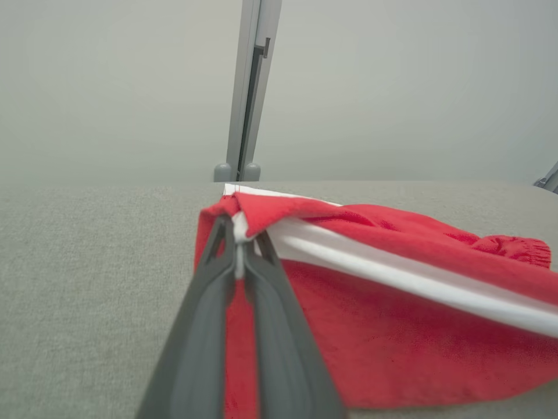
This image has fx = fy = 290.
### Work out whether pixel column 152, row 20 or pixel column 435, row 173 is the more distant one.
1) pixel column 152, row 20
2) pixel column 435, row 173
2) pixel column 435, row 173

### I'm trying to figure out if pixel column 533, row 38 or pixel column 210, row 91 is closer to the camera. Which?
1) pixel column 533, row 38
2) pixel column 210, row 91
2) pixel column 210, row 91

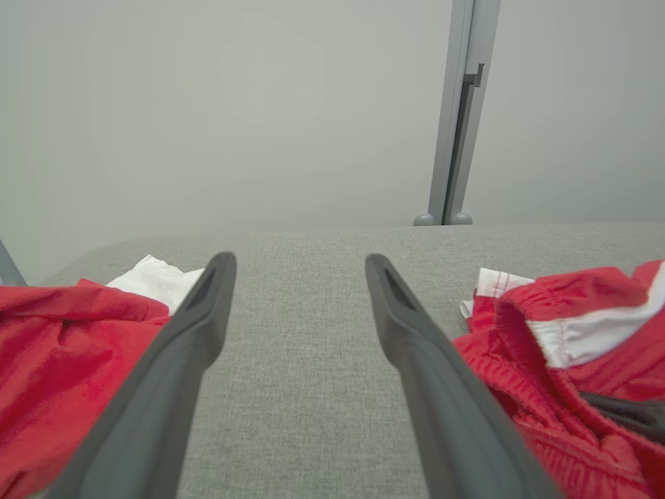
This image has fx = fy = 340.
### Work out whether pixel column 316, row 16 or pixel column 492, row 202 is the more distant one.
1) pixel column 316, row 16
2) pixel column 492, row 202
2) pixel column 492, row 202

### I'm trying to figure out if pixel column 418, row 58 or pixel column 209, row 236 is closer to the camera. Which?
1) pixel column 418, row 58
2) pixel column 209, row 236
2) pixel column 209, row 236

